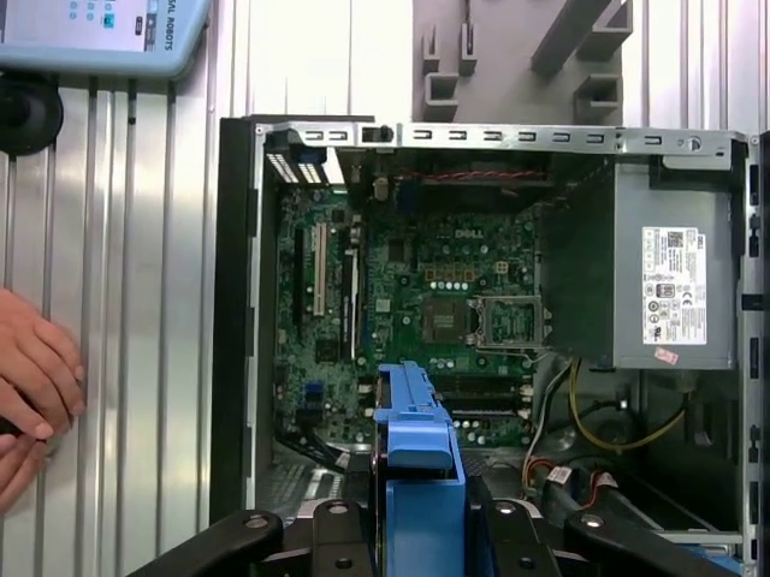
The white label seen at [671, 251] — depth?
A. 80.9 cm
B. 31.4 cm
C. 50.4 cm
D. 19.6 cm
B. 31.4 cm
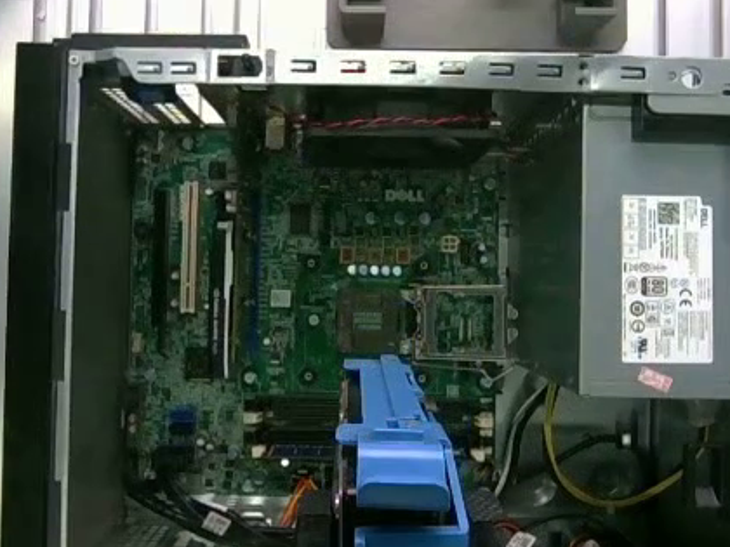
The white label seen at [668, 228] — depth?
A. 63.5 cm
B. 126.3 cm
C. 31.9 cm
C. 31.9 cm
